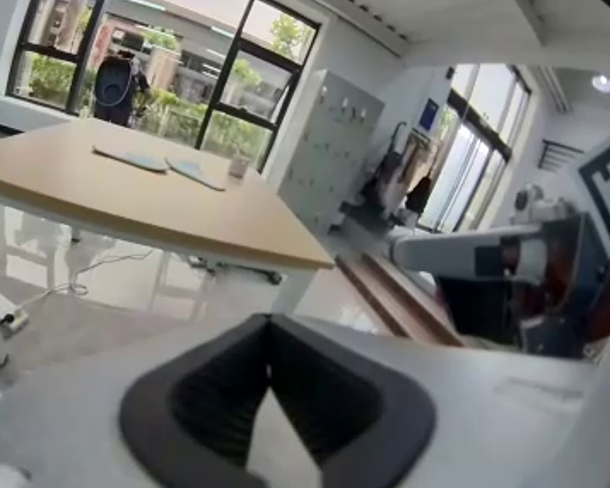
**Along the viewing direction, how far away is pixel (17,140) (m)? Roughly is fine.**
0.4 m

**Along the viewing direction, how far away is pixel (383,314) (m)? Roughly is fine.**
2.0 m

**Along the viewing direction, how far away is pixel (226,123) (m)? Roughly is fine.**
2.8 m

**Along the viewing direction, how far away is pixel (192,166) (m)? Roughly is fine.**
0.8 m

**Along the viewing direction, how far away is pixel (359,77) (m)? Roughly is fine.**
2.8 m

